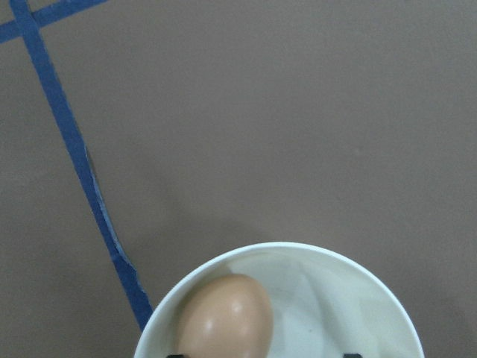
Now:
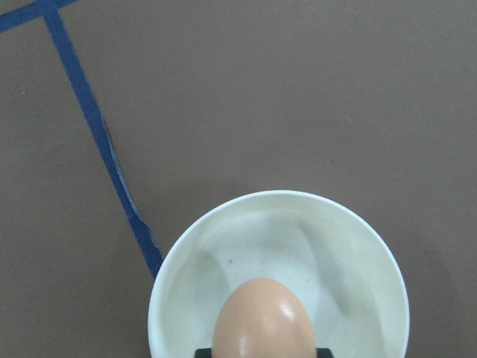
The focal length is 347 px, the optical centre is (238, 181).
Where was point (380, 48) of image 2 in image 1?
[393, 73]
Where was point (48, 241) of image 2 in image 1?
[24, 283]
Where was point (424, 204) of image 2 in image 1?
[440, 246]
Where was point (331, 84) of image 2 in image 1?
[338, 112]
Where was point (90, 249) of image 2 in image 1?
[70, 293]
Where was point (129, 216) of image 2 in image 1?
[113, 257]
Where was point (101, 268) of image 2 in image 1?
[82, 314]
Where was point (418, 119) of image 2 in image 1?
[434, 152]
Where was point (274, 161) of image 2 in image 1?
[275, 197]
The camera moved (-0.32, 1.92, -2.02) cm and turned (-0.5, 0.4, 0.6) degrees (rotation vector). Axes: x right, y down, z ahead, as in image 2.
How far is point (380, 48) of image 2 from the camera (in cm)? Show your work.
Same point in image 1: (393, 73)
Lens distortion: small
Without the rotation = (393, 73) rotated by (0.5, -0.4, -0.6) degrees = (389, 68)
Disparity in y = 68 - 48 = 20 px
Pixels from centre = 68 - 181 = -113 px
Depth = (focal length · move down - pixels from centre · move ahead) / disparity = (347 · 1.92 - (-113) · (-2.02)) / 20 = (666.24 - 228.26) / 20 = 437.98 / 20 = 21.9 cm
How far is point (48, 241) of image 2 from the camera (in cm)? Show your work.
Same point in image 1: (24, 283)
Lens distortion: small
Without the rotation = (24, 283) rotated by (0.5, -0.4, -0.6) degrees = (22, 282)
Disparity in y = 282 - 241 = 41 px
Pixels from centre = 282 - 181 = 101 px
Depth = (focal length · move down - pixels from centre · move ahead) / disparity = (347 · 1.92 - 101 · (-2.02)) / 41 = (666.24 - (-204.02)) / 41 = 870.26 / 41 = 21.2 cm
